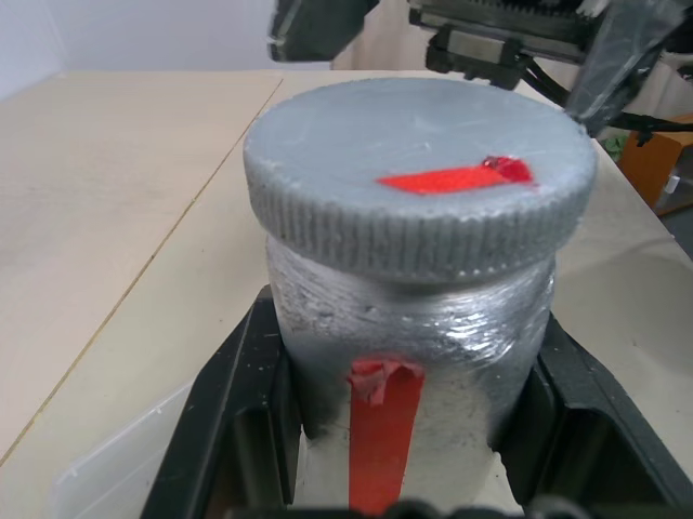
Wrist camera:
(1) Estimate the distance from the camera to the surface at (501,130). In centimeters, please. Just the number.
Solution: 6.2
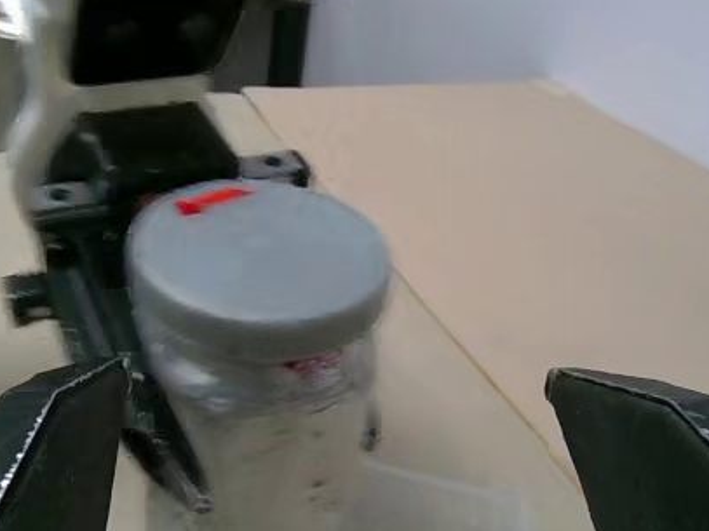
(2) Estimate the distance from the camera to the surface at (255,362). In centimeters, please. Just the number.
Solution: 11.4
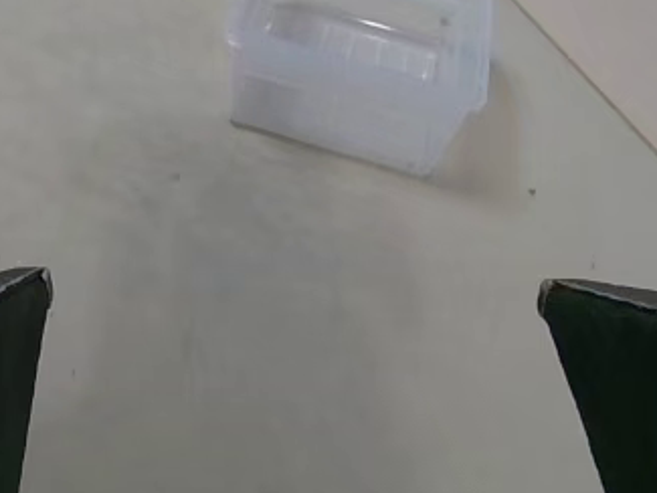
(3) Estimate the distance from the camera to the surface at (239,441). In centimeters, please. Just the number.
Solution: 21.6
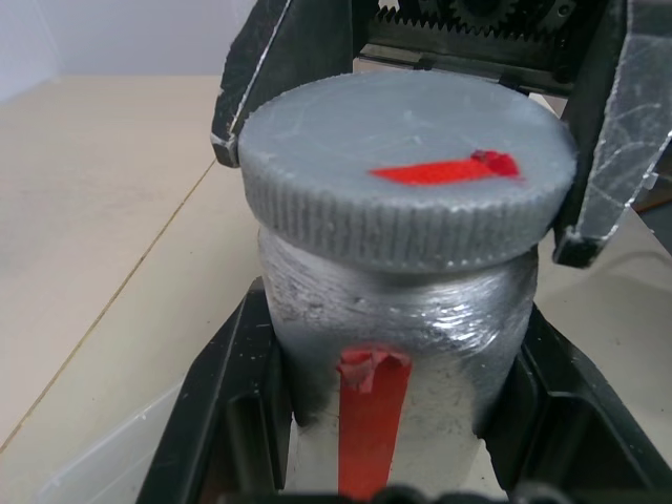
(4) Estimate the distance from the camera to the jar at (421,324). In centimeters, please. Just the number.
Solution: 5.4
